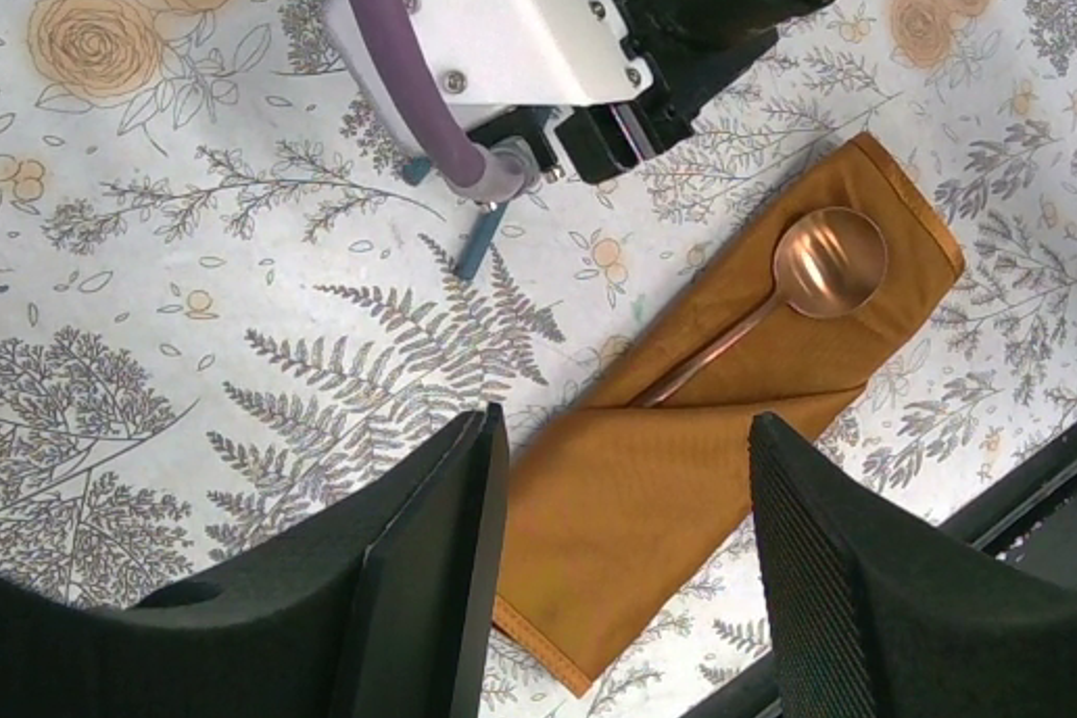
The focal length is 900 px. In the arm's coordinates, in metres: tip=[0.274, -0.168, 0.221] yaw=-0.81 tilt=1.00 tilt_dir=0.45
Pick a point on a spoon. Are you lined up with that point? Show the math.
Spoon: at (829, 261)
Spot straight below the gripper: (386, 387)
Gap right in the image: about 0.186 m
Gap up in the image: about 0.053 m
Image right, in the arm's axes = (cos(yaw), sin(yaw)) = (cos(-0.81), sin(-0.81)) = (0.689, -0.724)
Image up, in the arm's axes = (-sin(yaw), cos(yaw)) = (0.724, 0.689)
Move = gap right * image right + gap up * image up = 0.186 * (0.689, -0.724) + 0.053 * (0.724, 0.689) = (0.167, -0.098) m
New position = tip + move = (0.274, -0.168) + (0.167, -0.098) = (0.441, -0.266) m
Length of the move = sqrt(0.167^2 + (-0.098)^2) = 0.194 m
Lined up (within 0.02 m)? 0.194 >= 0.02, so no
